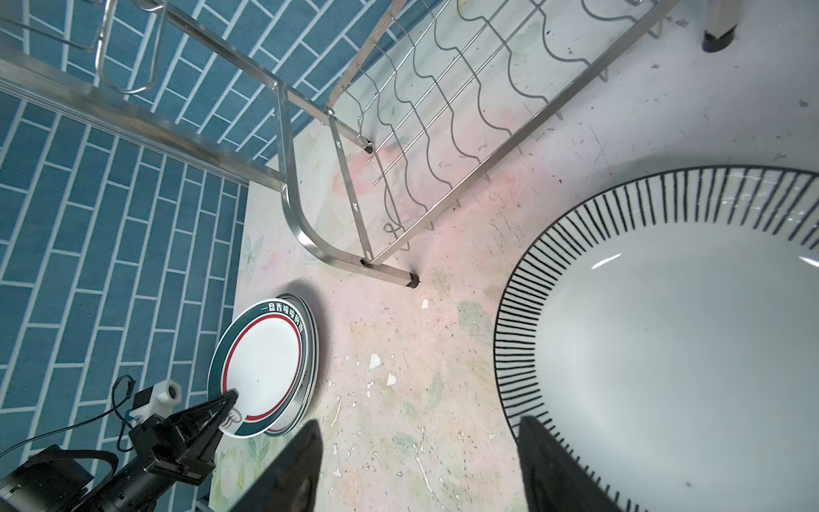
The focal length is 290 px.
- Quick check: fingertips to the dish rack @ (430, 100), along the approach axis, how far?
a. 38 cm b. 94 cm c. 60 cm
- a
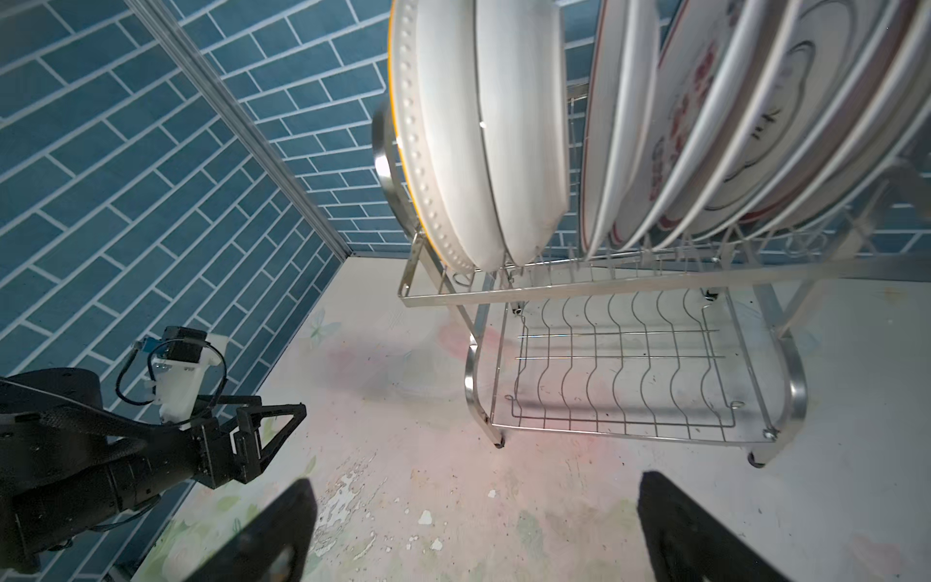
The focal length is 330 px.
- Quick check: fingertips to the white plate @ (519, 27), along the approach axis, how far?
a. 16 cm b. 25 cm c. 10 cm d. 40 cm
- a
